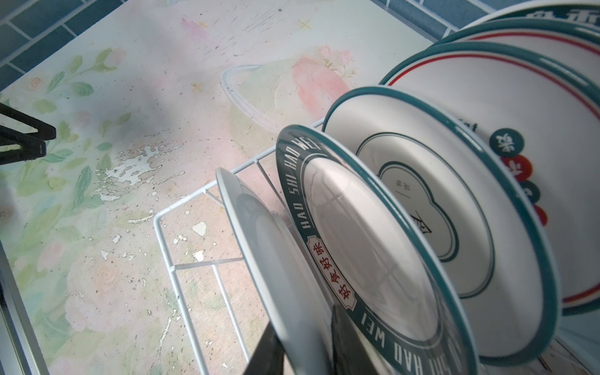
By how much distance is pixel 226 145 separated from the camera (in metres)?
0.34

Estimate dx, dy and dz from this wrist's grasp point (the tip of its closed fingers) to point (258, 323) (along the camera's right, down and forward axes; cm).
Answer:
(-5.8, 9.9, 17.1)

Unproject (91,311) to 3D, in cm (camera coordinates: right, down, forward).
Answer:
(-29.2, 14.6, 28.7)

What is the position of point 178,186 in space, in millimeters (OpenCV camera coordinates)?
(-194, -14, 324)

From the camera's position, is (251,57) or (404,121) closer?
(404,121)

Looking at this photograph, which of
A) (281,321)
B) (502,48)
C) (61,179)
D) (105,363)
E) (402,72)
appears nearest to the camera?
(281,321)

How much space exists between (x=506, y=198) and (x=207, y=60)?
45.7 cm

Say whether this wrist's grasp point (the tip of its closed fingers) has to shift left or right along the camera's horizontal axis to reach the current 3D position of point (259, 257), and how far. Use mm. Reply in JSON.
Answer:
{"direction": "left", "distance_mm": 18}

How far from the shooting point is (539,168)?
0.395ft

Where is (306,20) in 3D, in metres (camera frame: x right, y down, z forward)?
(0.002, -0.302, 0.387)

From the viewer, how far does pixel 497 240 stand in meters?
0.11

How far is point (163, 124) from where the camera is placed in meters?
0.36

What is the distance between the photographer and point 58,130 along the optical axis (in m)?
0.37

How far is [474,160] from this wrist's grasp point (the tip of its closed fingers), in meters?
0.10

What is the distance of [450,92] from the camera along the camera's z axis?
0.14 metres

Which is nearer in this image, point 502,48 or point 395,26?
point 502,48

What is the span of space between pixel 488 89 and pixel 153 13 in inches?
23.12

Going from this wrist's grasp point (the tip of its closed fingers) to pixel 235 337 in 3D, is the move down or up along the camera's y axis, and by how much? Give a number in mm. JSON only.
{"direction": "down", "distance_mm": 114}

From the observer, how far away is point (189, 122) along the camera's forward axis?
352 millimetres

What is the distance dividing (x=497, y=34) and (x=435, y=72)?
0.111 ft

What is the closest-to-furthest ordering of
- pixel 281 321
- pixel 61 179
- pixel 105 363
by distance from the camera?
pixel 281 321, pixel 105 363, pixel 61 179

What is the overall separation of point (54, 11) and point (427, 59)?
704 mm

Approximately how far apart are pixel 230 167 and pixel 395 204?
0.936ft

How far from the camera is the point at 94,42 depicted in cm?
42.0

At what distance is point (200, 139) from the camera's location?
0.34 m

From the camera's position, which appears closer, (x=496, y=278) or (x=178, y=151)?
(x=496, y=278)

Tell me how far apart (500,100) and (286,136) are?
0.13 meters
